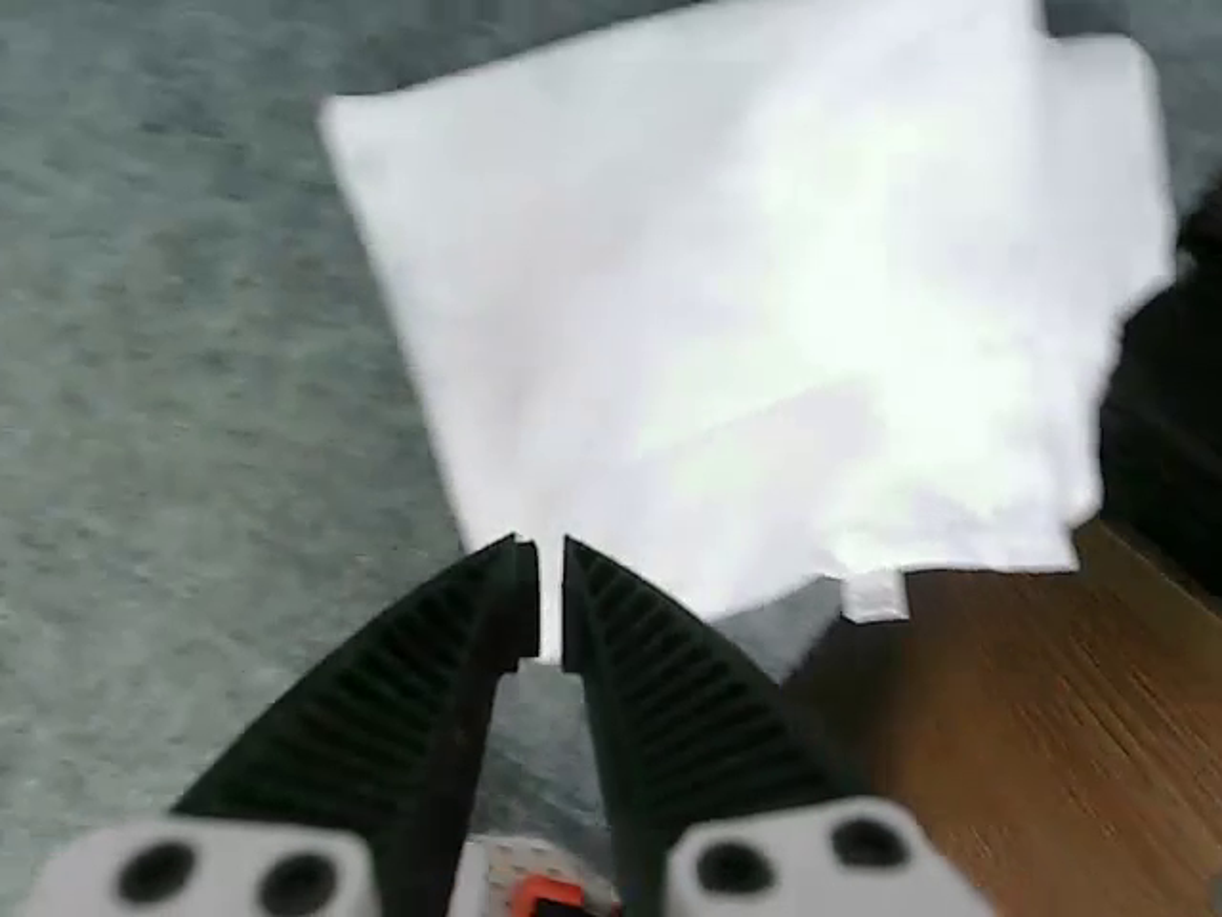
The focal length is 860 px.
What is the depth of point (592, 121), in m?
0.19
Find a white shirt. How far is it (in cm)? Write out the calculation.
Pixel: (764, 308)
Endpoints: (409, 372), (1172, 235)
Size in the image = √((1172 - 409)² + (372 - 235)²) = 775 px
Real size ≈ 18.5 cm
Depth = focal length · real size / size in the image = 860 · 18.5 / 775 = 20.5 cm
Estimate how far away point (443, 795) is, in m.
0.09
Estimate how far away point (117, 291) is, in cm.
21.8
